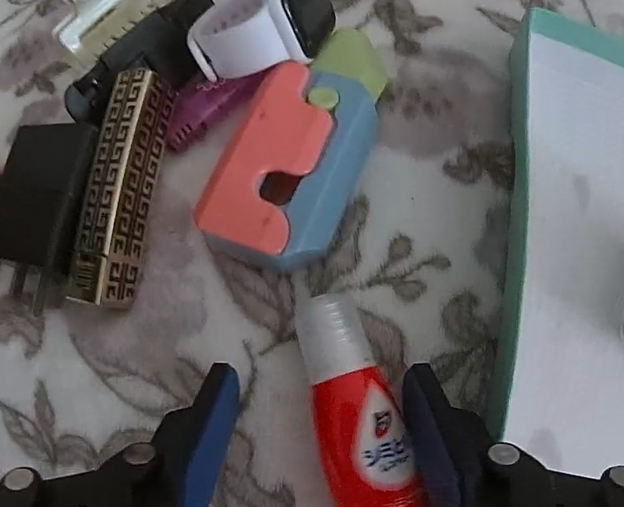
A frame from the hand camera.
The distance from the camera to the spot at x=27, y=308 is 136 mm.
The distance from the camera to the teal tray at x=520, y=197 is 116 mm.
The distance from the camera to the spot at x=42, y=122 is 163 mm.
The distance from the camera to the spot at x=30, y=322 is 134 mm.
The distance from the camera to the spot at x=185, y=140 is 148 mm.
